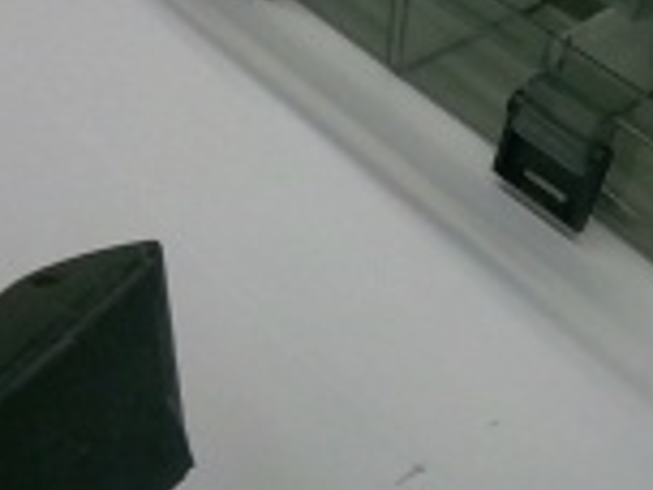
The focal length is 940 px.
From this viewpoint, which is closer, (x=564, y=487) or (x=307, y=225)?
(x=564, y=487)

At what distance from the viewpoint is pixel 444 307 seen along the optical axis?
201 millimetres

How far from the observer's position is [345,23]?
0.850ft

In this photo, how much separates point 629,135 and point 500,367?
57 millimetres

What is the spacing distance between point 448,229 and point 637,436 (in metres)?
0.065

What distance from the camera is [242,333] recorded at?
0.640 ft

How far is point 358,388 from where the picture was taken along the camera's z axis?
18.7 cm

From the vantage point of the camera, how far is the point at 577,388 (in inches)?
7.35

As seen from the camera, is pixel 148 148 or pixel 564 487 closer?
pixel 564 487

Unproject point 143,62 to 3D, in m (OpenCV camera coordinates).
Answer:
(-0.044, -0.047, 0.252)

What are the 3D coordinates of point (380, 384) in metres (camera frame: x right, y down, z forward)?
(0.011, 0.027, 0.187)

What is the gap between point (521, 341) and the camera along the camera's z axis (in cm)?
19.4

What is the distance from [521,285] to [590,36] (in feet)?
0.200

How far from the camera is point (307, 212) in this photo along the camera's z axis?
0.218m

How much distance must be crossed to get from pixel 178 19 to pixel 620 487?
0.561 feet

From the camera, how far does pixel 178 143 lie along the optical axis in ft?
0.762

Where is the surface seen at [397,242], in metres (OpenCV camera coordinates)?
(0.017, -0.001, 0.213)

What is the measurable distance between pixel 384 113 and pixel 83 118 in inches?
2.78

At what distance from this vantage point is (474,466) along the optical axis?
6.89 inches
